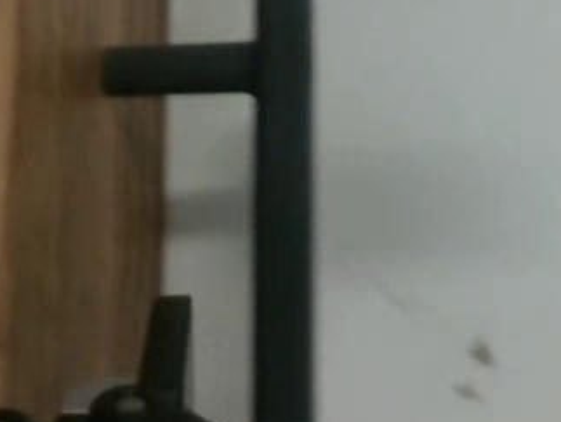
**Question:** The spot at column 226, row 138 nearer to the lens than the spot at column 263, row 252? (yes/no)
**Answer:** no

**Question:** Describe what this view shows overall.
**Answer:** A black bar runs vertically through the view, with a short post joining it to a brown wooden surface on the left. Behind it and to the right is a plain pale surface with a few small dark marks. Part of another dark object shows at the bottom left.

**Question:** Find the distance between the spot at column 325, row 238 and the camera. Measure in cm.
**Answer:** approximately 33.2 cm

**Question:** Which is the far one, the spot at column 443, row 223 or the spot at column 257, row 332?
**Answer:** the spot at column 443, row 223

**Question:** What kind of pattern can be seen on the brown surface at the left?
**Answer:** Vertical wood grain

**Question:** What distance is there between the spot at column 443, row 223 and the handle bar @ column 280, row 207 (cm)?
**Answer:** approximately 8.3 cm

